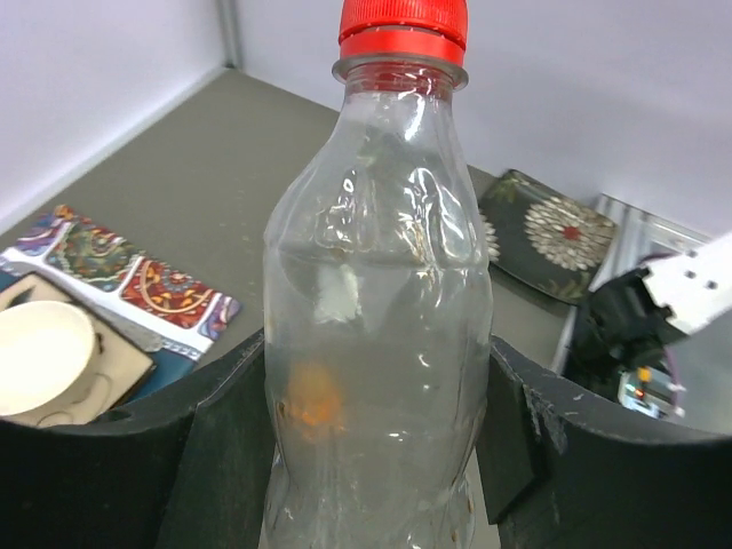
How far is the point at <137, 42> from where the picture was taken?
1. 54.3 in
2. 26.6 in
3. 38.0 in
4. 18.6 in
2
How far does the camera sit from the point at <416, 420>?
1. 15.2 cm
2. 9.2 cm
2
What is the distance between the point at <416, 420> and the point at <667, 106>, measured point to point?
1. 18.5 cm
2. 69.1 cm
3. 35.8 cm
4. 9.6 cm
2
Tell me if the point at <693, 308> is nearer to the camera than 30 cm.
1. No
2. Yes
1
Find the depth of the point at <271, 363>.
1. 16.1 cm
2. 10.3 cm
2
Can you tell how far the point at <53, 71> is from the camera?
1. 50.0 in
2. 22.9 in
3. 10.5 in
2
